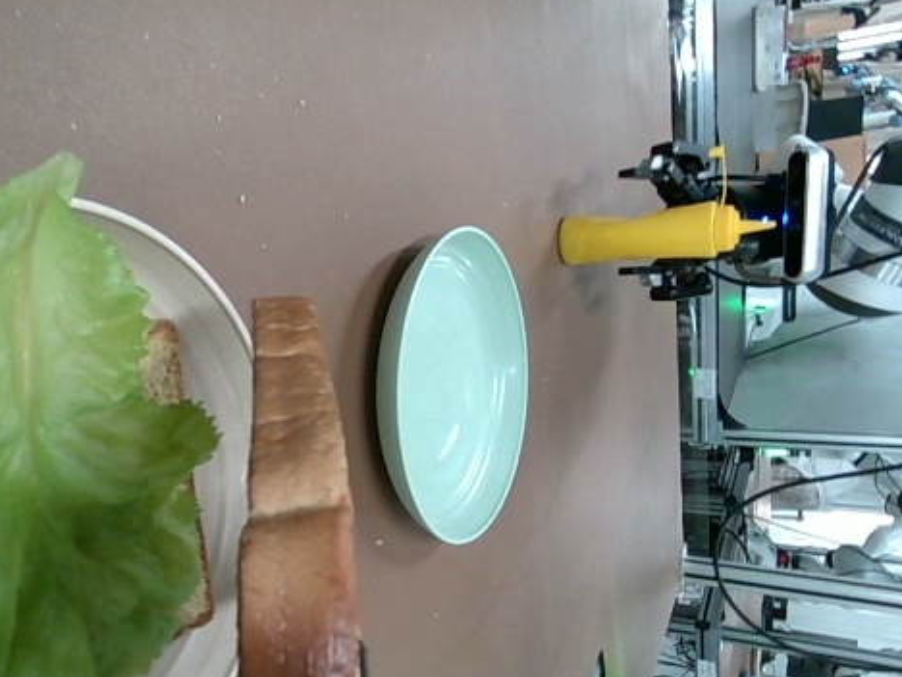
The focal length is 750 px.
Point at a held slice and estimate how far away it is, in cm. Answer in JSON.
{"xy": [299, 550], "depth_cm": 12.9}
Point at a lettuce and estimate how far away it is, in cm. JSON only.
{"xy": [22, 510], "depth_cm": 20.3}
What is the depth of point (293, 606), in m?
0.123
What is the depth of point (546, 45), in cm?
65.7
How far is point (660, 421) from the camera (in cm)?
117.1
